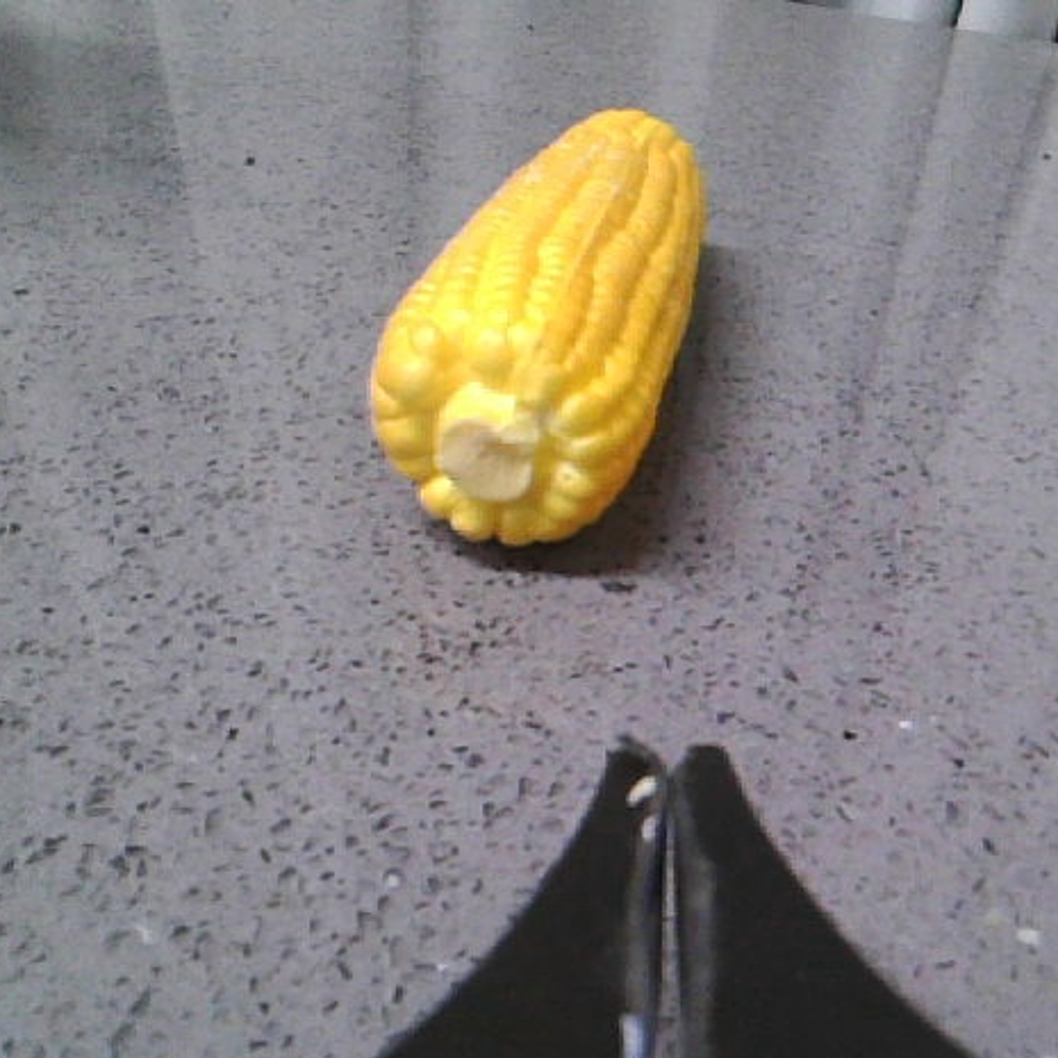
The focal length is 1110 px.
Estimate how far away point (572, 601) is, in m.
0.199
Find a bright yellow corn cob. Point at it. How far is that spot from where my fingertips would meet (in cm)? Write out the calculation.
Where the fingertips would meet: pixel (677, 824), depth: about 11.7 cm
Bright yellow corn cob: pixel (522, 362), depth: about 18.2 cm
Forward = object depth - fingertip depth = 18.2 - 11.7 = 6.5 cm
Right of the fingertips: about -2.5 cm
Down from the fingertips: about -5.8 cm
Straight-line distance = sqrt(forward^2 + right^2 + down^2) = sqrt(6.5^2 + (-2.5)^2 + (-5.8)^2) = 9.1 cm
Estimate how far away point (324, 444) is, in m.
0.228
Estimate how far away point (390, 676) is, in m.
0.180
